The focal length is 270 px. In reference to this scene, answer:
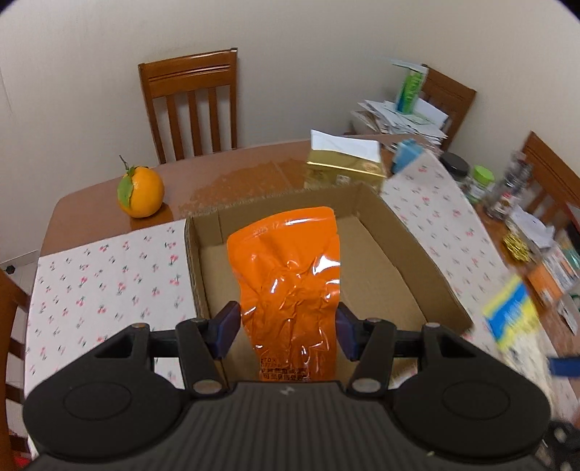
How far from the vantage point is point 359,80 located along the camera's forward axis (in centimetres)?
115.1

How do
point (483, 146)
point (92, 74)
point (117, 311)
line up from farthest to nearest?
1. point (483, 146)
2. point (92, 74)
3. point (117, 311)

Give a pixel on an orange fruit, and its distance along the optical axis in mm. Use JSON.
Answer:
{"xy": [141, 195], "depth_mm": 361}

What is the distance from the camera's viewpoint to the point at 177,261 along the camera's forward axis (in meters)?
0.349

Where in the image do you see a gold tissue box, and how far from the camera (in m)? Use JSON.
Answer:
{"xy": [343, 169], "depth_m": 0.417}

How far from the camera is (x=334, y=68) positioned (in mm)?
1066

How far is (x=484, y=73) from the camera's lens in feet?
2.635

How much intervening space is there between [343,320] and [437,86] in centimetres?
149.7

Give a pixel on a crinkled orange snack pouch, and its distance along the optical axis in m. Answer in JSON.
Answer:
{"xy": [290, 282], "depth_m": 0.143}

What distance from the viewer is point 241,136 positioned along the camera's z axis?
3.885 ft

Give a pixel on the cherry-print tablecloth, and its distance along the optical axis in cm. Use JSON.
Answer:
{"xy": [109, 286], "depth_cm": 31.0}

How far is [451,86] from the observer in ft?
3.272

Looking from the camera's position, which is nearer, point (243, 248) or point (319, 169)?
point (243, 248)

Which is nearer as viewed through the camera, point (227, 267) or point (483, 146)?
point (227, 267)

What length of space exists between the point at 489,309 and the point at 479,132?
1.098 meters

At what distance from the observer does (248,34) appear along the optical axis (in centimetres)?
83.8

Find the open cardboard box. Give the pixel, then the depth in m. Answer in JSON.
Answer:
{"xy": [427, 261], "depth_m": 0.280}

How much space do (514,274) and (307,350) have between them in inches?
18.64

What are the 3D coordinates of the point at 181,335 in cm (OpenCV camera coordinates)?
(-3.7, 3.3, 8.6)

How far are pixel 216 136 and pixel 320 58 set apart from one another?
59.4cm

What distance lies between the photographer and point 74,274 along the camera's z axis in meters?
0.315

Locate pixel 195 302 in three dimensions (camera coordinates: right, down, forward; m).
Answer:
(-0.083, 0.054, 0.233)
